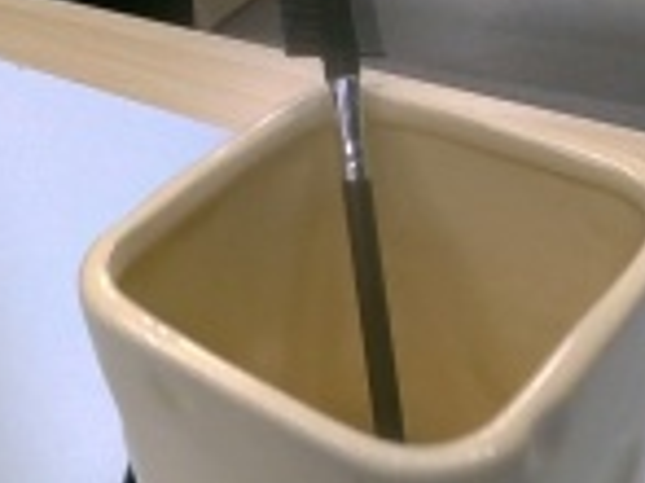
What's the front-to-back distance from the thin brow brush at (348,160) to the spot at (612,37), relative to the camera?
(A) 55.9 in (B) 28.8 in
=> (A) 55.9 in
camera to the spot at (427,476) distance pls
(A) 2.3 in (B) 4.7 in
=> (B) 4.7 in
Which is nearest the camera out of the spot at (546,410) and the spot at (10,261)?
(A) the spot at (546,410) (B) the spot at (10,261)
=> (A) the spot at (546,410)
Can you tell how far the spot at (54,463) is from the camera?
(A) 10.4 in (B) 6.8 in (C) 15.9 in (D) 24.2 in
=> (A) 10.4 in
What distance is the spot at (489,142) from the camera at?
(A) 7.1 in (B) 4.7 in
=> (A) 7.1 in
